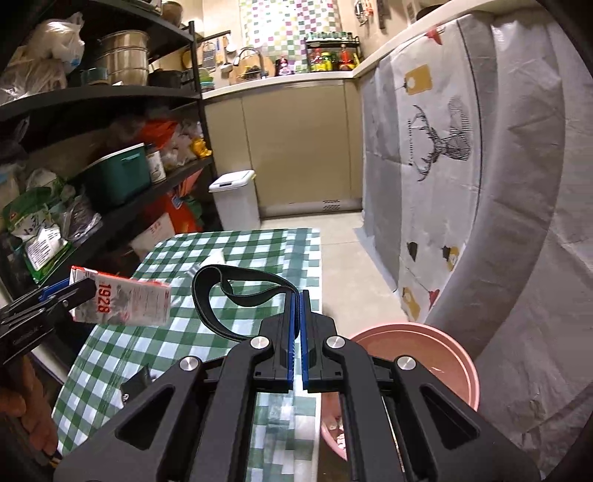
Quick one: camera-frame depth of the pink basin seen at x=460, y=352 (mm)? 259 millimeters
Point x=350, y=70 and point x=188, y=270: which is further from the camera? point x=350, y=70
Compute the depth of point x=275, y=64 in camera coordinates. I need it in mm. 1292 millimeters
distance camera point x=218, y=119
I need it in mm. 1048 millimeters
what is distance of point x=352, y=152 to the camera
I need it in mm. 1142 millimeters
